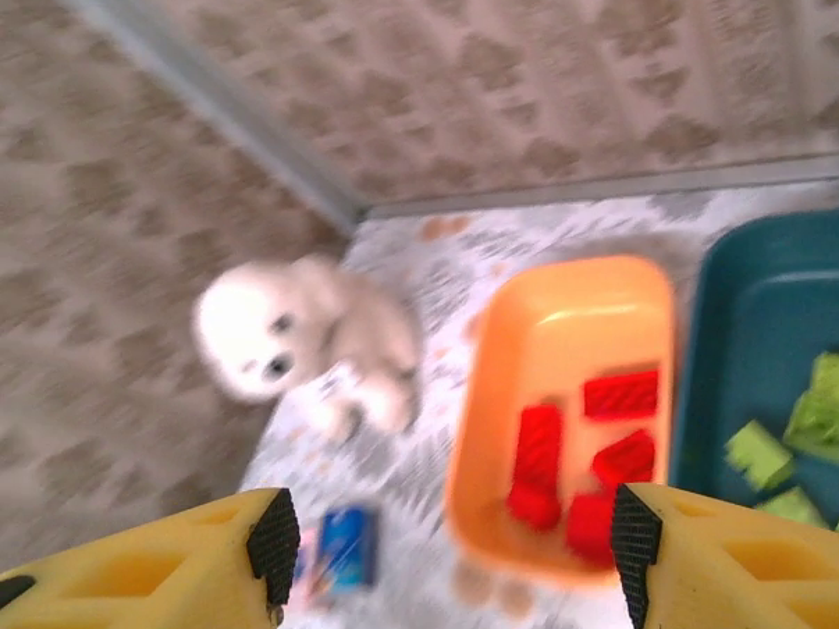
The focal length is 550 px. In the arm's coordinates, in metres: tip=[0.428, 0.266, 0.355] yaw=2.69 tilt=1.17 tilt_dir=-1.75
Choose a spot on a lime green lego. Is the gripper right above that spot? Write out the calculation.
Lime green lego: at (756, 454)
Going straight down, the gripper lands: below the image
Error right in the image ≈ 0.032 m
Error up in the image ≈ 0.101 m
Image right, in the arm's axes = (cos(yaw), sin(yaw)) = (cos(2.69), sin(2.69)) = (-0.900, 0.436)
Image up, in the arm's axes = (-sin(yaw), cos(yaw)) = (-0.436, -0.900)
Move = error right × image right + error up × image up = 0.032 × (-0.900, 0.436) + 0.101 × (-0.436, -0.900) = (-0.073, -0.077) m
Target = tip + move = (0.428, 0.266) + (-0.073, -0.077) = (0.355, 0.189) m
Length of the move = √((-0.073)² + (-0.077)²) = 0.106 m
Lined up (within 0.02 m)? 0.106 ≥ 0.02, so no
